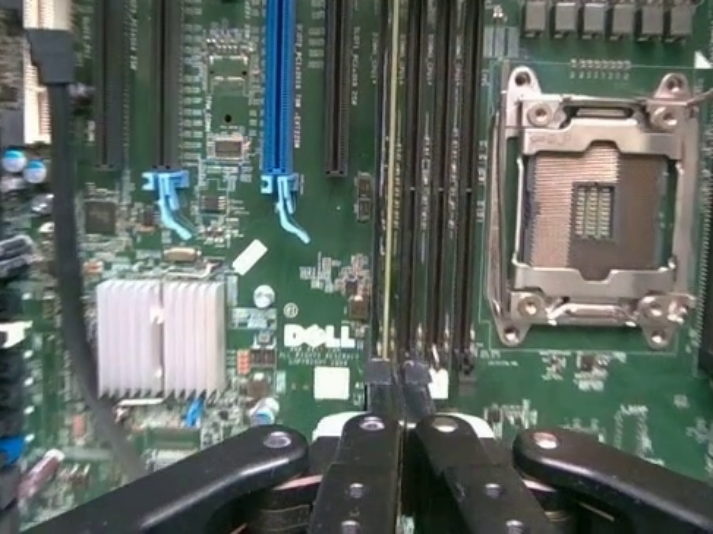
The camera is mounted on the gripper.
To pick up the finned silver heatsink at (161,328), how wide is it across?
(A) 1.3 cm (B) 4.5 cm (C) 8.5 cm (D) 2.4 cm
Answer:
B
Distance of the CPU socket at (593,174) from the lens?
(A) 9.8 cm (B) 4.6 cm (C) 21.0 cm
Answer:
C
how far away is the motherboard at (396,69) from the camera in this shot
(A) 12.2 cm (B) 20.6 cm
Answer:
B
